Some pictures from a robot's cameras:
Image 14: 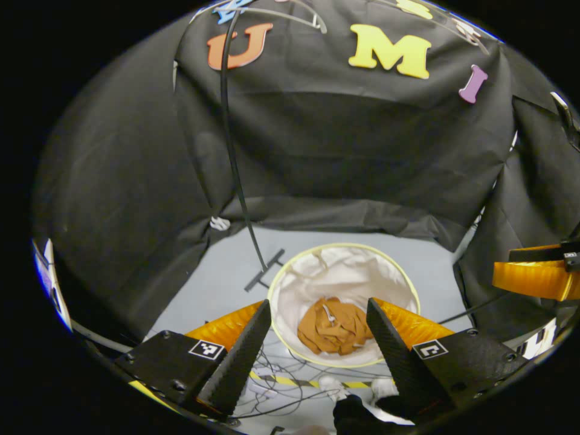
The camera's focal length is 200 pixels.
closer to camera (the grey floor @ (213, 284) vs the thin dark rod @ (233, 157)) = the thin dark rod
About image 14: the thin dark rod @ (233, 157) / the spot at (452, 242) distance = 53.6 inches
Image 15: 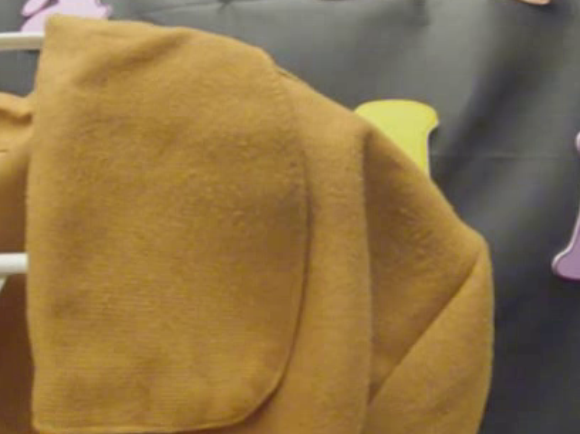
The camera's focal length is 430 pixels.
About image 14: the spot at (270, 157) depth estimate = 35.6 inches
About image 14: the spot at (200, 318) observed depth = 35.7 inches
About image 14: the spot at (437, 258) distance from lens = 38.3 inches
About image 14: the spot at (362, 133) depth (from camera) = 27.9 inches
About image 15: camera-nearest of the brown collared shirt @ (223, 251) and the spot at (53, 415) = the spot at (53, 415)
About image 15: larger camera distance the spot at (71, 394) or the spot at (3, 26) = the spot at (3, 26)
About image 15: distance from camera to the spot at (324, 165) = 4.6 inches
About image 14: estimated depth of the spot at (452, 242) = 37.9 inches
